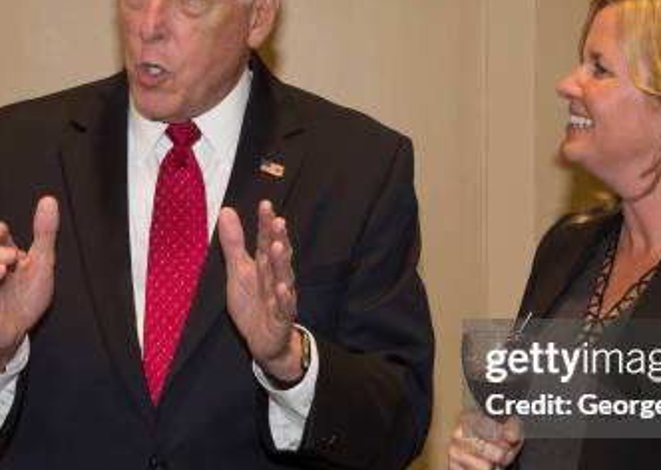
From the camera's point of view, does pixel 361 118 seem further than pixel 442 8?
No

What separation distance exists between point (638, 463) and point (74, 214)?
0.95 metres

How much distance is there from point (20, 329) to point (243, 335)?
0.31 metres

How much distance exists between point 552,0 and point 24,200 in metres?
1.89

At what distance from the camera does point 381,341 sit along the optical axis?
7.78 ft

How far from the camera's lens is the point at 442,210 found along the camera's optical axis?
3.94 m

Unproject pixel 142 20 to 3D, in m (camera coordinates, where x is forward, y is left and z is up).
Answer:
(2.42, 0.30, 0.34)

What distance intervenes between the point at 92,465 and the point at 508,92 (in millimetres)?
1954

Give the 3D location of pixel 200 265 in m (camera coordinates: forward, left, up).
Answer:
(2.34, 0.20, -0.05)

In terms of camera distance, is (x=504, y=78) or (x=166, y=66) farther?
(x=504, y=78)

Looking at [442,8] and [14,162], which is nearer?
[14,162]

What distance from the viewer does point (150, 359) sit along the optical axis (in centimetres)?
229

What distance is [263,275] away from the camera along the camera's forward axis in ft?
6.82

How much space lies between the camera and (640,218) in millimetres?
2495

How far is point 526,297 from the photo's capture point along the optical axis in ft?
8.78

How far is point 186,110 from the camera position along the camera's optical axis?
2.46 meters

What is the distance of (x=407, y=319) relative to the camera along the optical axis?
2381 mm

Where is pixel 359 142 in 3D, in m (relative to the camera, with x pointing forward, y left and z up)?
(2.51, -0.05, 0.15)

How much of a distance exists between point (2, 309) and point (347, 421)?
0.52m

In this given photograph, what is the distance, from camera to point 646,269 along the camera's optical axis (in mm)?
2434

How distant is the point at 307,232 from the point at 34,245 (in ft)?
1.53
